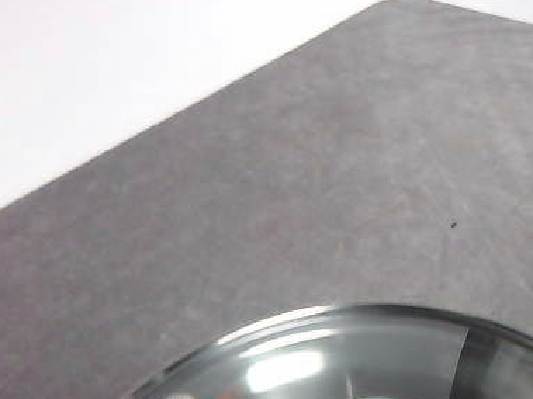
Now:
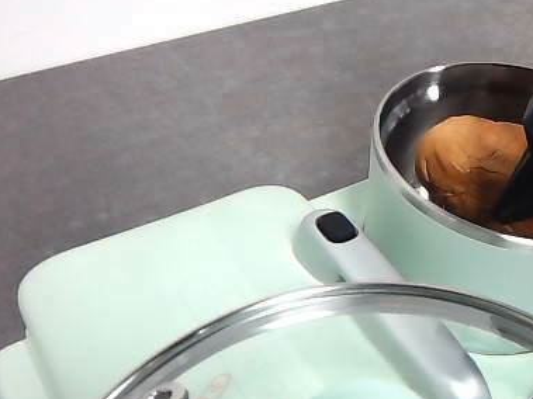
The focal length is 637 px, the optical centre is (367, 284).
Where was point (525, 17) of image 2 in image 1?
[316, 127]
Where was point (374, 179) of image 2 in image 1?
out of view
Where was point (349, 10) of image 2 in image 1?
[71, 188]
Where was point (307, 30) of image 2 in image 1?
[8, 240]
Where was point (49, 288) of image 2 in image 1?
out of view
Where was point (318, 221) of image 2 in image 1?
out of view
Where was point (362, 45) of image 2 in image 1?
[97, 239]
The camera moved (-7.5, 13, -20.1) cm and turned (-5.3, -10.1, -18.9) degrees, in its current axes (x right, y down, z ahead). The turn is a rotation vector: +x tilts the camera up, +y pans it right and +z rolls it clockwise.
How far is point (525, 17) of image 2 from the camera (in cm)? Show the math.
Same point in image 1: (316, 127)
Lens distortion: small
With the camera's turn undone = (316, 127) rotated by (5.3, 10.1, 18.9) degrees = (492, 72)
Disparity in y = 72 − 17 = 55 px
Pixels from centre = 72 − 284 = -212 px
Depth = (focal length × move down − pixels from centre × move ahead) / disparity = (637 × 13 − (-212) × (-20.1)) / 55 = (8281 − 4261.2) / 55 = 4019.8 / 55 = 73.1 cm
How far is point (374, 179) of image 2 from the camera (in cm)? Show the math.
Same point in image 1: out of view, so can't triangulate
Estimated depth ≈ 35.0 cm
